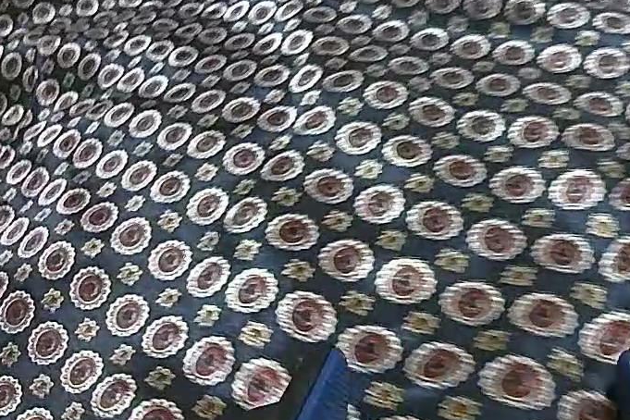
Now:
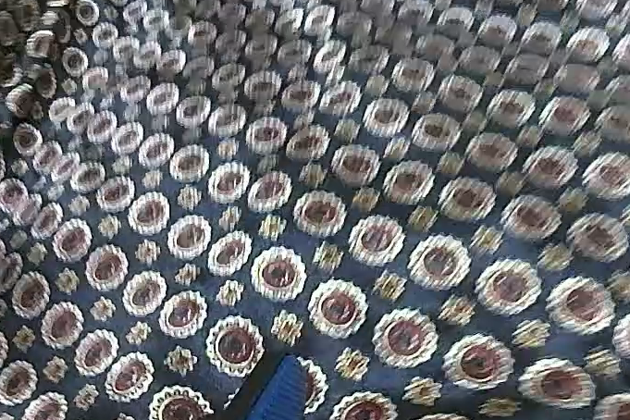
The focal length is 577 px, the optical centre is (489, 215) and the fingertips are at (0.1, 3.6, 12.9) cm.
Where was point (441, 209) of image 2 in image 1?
[410, 230]
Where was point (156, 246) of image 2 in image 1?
[138, 269]
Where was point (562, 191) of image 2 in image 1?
[527, 209]
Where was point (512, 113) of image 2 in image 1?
[481, 132]
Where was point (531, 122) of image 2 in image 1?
[500, 141]
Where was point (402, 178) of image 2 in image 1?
[373, 201]
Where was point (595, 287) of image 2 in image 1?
[558, 300]
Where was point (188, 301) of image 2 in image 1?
[169, 325]
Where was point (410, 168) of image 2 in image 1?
[380, 191]
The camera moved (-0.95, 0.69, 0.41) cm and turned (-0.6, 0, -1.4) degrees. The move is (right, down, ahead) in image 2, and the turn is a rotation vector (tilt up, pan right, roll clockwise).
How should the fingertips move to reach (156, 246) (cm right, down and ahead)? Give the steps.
Match in image 1: (138, 269)
Lens distortion: too large to triangulate
Depth ~ 16.4 cm
Right of the camera ~ -10.8 cm
Down from the camera ~ 1.0 cm
From the fingertips = (right, down, depth) - fingertips = (-10.8, 1.0, 16.4) - (0.1, 3.6, 12.9) = (-10.9, -2.6, 3.5) cm
Is that point where the fingertips would close? no
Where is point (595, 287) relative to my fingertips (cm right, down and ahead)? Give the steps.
Match in image 1: (558, 300)
Lens distortion: small
Without the rotation = (558, 300) rotated by (0.6, 0, 1.4) degrees = (556, 295)
Disparity in x = 556 - 595 = -39 px
Pixels from centre = 556 - 489 = 67 px
Depth = (focal length * move right - pixels from centre * move ahead) / disparity = (577 * (-0.95) - 67 * 0.41) / (-39) = (-548.15 - 27.47) / (-39) = -575.62 / (-39) = 14.8 cm
Right of the camera = (x - centre x) * depth / focal length = (595 - 489) * 14.8 / 577 = 2.7 cm
Down from the camera = (y - centre y) * depth / focal length = (287 - 215) * 14.8 / 577 = 1.8 cm
From the fingertips = (right, down, depth) - fingertips = (2.7, 1.8, 14.8) - (0.1, 3.6, 12.9) = (2.6, -1.8, 1.9) cm
Is that point where the fingertips would close? no
